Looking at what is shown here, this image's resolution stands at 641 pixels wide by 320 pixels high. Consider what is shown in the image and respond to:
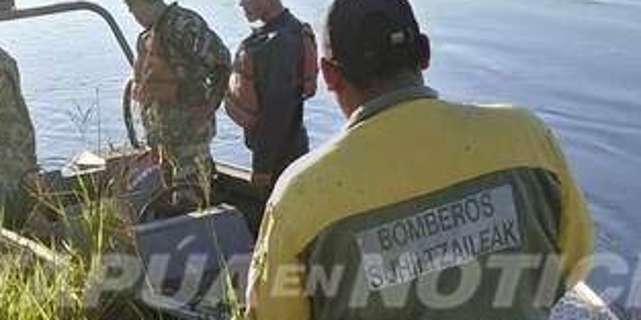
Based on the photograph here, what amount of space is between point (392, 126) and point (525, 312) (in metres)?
0.58

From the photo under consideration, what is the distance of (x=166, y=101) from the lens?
7073mm

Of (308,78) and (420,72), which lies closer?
(420,72)

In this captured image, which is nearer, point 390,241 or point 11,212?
point 390,241

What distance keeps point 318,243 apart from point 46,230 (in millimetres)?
4335

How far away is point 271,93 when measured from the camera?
6.20 m

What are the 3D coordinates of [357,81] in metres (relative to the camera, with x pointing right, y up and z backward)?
(0.08, 0.18, -2.78)

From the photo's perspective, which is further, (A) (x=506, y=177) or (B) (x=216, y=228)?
(B) (x=216, y=228)

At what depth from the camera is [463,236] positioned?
2.78 meters

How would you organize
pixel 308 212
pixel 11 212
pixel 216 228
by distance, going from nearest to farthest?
pixel 308 212
pixel 216 228
pixel 11 212

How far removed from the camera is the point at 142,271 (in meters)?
5.53

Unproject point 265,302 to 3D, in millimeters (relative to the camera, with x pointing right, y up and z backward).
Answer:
(-131, -336, -2841)

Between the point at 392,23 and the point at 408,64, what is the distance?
102 millimetres

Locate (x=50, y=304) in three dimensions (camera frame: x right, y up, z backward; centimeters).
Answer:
(-116, -62, -510)

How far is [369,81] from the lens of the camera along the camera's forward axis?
2.77m

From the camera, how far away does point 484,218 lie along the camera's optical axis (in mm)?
2783

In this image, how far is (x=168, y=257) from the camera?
6.09 m

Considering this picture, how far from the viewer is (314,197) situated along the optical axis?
267 centimetres

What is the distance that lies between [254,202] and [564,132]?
4738 mm

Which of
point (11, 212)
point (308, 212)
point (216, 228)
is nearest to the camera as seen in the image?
point (308, 212)

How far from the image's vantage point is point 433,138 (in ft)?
8.88

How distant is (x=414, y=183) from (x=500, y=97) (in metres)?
10.3

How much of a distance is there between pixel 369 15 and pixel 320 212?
0.47m
